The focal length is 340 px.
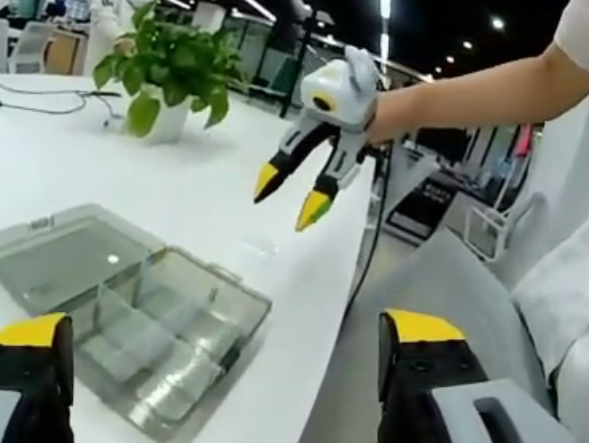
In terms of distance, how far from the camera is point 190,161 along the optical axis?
680mm

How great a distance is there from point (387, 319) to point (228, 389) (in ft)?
0.62

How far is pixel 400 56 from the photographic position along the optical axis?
205.68 inches

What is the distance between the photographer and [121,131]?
675 mm

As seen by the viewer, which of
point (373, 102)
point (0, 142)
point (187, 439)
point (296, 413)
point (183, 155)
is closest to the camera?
point (187, 439)

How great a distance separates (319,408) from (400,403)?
0.24 metres

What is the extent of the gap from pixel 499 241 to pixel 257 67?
4.09 meters

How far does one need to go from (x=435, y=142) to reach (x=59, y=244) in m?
3.58

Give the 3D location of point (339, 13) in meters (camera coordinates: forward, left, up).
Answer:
(4.746, -0.907, 3.330)

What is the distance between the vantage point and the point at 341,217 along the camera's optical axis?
740 mm

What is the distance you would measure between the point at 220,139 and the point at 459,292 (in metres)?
0.80

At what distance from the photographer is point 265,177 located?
1.271 ft

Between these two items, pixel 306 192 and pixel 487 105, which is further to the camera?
pixel 306 192

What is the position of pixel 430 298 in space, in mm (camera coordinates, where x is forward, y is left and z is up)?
(320, -142, -82)

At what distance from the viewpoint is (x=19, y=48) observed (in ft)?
5.58

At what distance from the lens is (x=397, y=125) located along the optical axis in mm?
392

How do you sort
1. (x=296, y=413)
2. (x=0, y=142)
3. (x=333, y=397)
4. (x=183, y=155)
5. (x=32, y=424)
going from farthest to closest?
(x=183, y=155)
(x=0, y=142)
(x=333, y=397)
(x=296, y=413)
(x=32, y=424)

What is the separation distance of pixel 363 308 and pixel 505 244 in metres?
2.22

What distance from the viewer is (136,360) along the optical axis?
0.23 meters

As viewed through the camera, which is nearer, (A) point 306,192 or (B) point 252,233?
(B) point 252,233

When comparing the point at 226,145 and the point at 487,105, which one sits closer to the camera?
the point at 487,105

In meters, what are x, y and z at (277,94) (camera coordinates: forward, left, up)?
(2.114, 0.093, 0.833)

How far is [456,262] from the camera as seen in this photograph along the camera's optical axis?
32.9 centimetres
